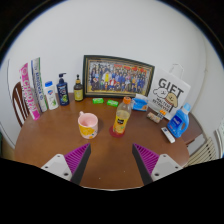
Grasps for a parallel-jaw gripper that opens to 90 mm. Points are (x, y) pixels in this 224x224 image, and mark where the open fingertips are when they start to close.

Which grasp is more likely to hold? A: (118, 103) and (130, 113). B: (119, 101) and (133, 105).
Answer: B

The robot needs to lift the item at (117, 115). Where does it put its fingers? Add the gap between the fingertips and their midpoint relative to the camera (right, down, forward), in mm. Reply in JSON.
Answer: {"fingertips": [[116, 103], [135, 107]], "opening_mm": 80, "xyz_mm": [56, -25, 358]}

